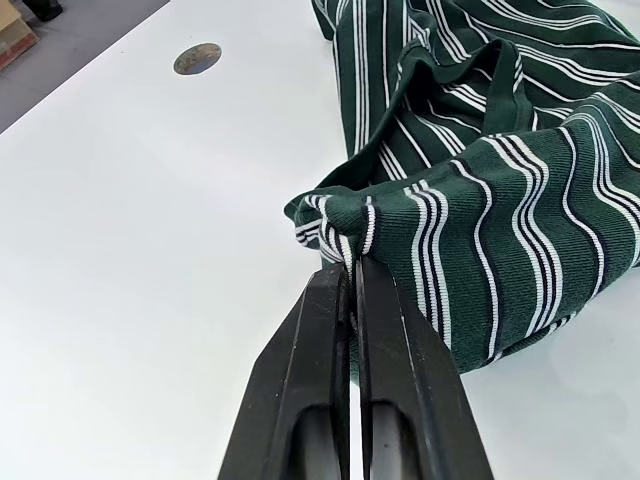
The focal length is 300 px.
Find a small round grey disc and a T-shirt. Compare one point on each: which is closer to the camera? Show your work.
Small round grey disc: at (196, 58), depth ≈ 35.9 cm
T-shirt: at (500, 200), depth ≈ 12.2 cm
Compare the depths: 12.2 < 35.9
Closer: T-shirt
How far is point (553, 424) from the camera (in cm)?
15.2
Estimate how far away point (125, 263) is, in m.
0.247
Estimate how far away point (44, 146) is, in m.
0.332
